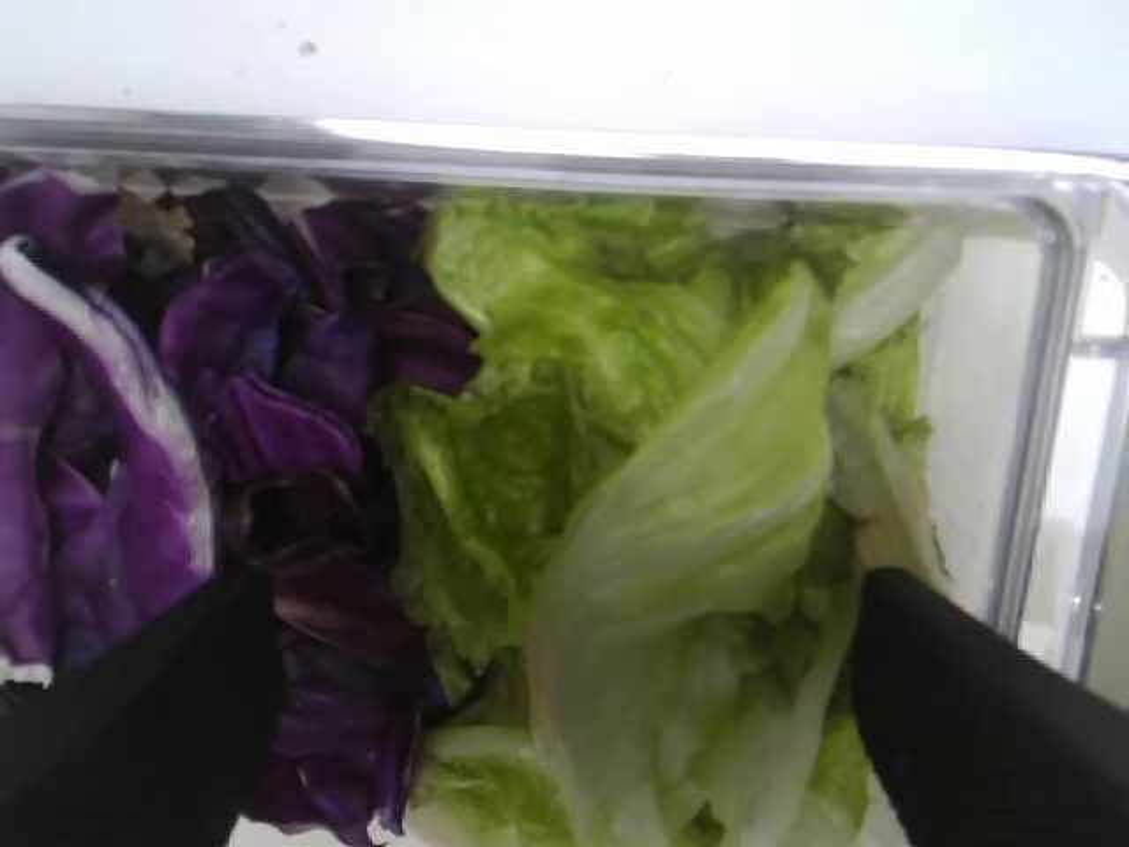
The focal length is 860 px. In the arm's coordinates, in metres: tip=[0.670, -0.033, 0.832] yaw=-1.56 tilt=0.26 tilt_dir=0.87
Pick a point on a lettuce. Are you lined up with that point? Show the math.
Lettuce: pixel (671, 532)
Where the gripper would land: (567, 634)
Error right in the image ~ 0.014 m
Error up in the image ~ 0.018 m
Image right, in the arm's axes = (cos(yaw), sin(yaw)) = (cos(-1.56), sin(-1.56)) = (0.011, -1.000)
Image up, in the arm's axes = (-sin(yaw), cos(yaw)) = (1.000, 0.011)
Move = error right * image right + error up * image up = 0.014 * (0.011, -1.000) + 0.018 * (1.000, 0.011) = (0.018, -0.014) m
Target = tip + move = (0.670, -0.033) + (0.018, -0.014) = (0.688, -0.047) m
Distance to move = sqrt(0.018**2 + (-0.014)**2) = 0.023 m
Lined up (within 0.02 m)? 0.023 >= 0.02, so no
